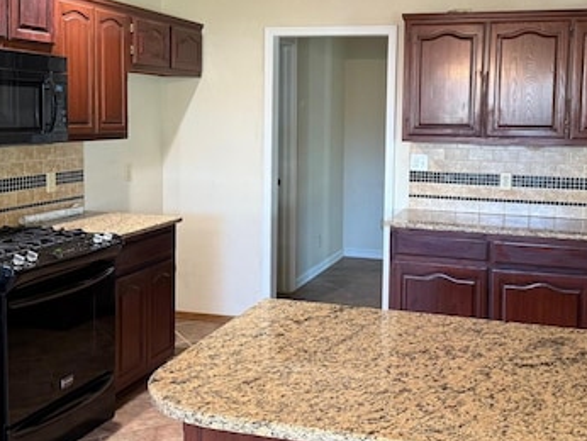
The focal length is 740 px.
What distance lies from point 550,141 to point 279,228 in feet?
8.32

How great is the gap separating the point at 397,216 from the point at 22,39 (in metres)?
2.33

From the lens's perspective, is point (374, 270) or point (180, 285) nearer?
point (180, 285)

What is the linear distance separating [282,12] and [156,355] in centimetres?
238

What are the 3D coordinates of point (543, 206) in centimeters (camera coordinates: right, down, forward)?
(155, -9, 449)

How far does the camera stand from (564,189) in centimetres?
444

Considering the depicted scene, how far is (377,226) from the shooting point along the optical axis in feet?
25.8

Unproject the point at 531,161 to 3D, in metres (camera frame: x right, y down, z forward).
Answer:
(1.48, -0.36, 4.48)

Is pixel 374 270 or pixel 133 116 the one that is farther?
pixel 374 270

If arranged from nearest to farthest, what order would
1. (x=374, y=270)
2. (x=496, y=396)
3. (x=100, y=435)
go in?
(x=496, y=396) < (x=100, y=435) < (x=374, y=270)

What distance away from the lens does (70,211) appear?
4.36 m

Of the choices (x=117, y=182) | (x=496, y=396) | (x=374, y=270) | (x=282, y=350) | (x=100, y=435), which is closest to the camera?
(x=496, y=396)

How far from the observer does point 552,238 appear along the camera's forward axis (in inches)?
154

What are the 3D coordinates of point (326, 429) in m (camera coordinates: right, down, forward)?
(0.07, 0.41, 1.47)

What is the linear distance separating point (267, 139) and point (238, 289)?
110 cm

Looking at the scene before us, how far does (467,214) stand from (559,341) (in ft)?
8.60

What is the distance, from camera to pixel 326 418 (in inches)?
59.8

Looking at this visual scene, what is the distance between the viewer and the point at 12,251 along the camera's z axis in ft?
10.3

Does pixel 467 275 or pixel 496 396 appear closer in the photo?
pixel 496 396

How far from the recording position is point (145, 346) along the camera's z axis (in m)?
4.17

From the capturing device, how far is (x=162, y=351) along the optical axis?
14.3ft

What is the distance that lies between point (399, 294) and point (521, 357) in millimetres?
2362

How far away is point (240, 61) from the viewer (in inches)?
202
